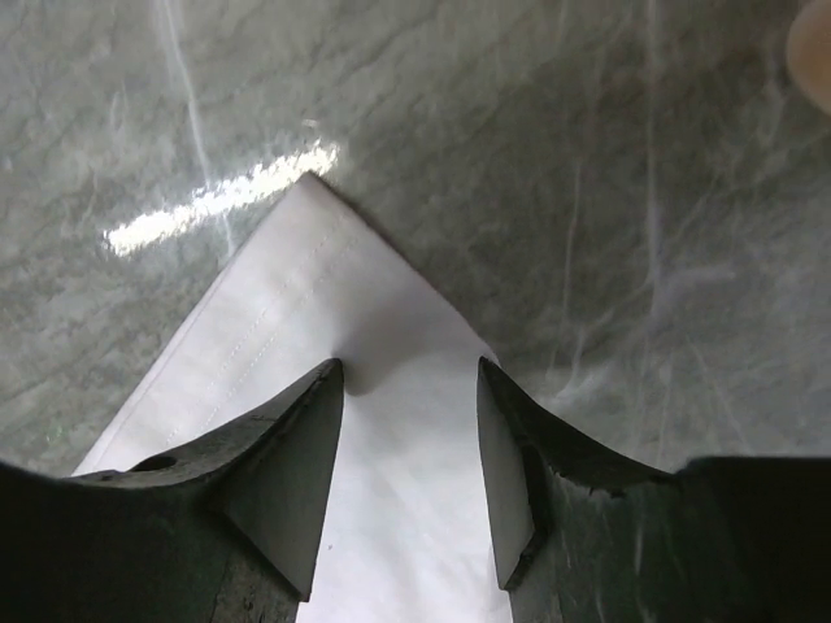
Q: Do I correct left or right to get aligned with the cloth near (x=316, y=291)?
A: left
